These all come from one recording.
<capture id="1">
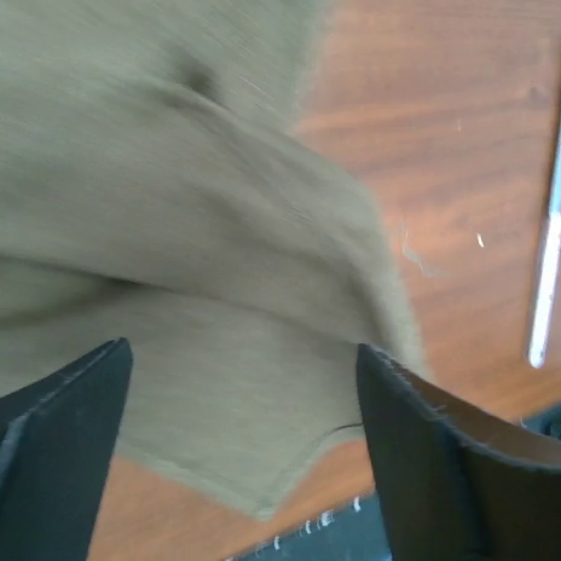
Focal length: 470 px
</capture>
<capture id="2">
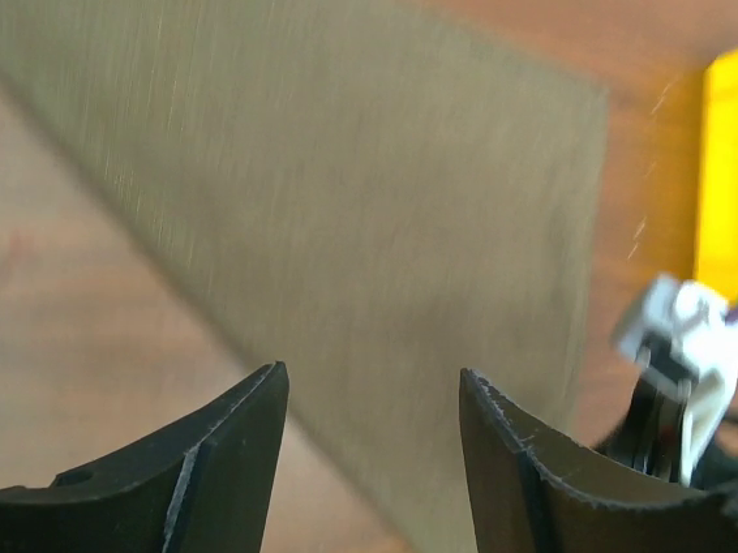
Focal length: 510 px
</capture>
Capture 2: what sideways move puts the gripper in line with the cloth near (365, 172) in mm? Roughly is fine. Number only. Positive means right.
-10

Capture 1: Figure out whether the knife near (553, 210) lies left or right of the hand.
right

